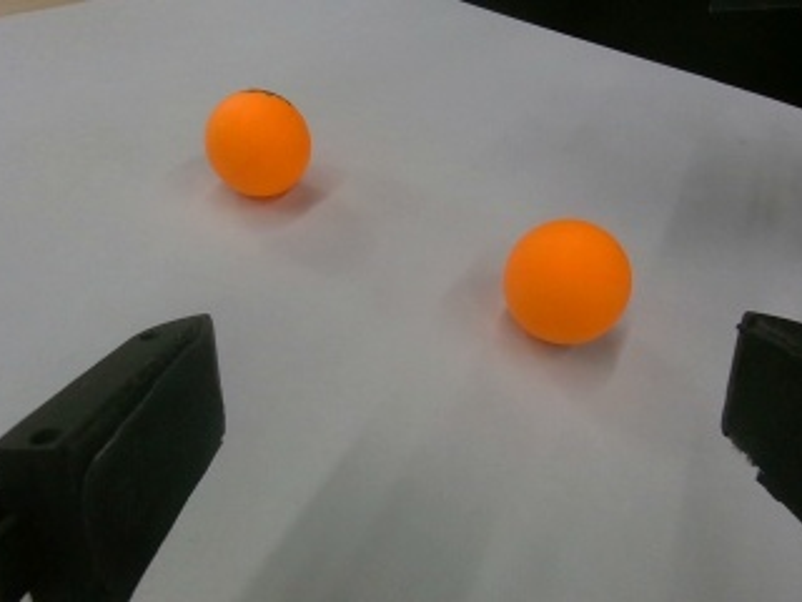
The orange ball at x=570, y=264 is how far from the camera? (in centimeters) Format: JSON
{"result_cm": 15.9}
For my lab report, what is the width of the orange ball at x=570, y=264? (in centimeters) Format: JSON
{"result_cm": 3.7}
